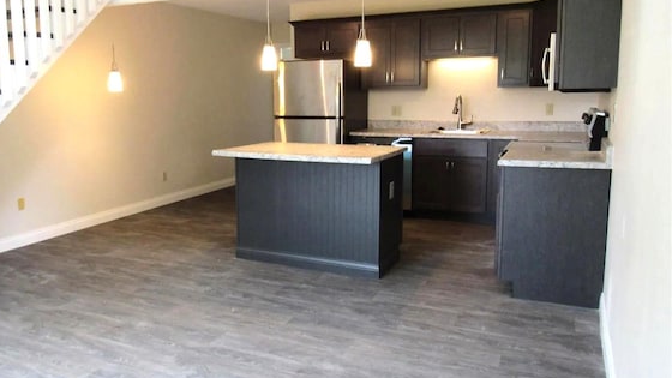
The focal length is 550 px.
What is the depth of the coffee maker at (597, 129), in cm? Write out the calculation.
Edges: (595, 107), (595, 151)
True size: about 30.7 cm
Size in the image = 151 - 107 = 44 px
Distance from the camera = focal length * true size / size in the image = 550 * 30.7 / 44 = 383.8 cm
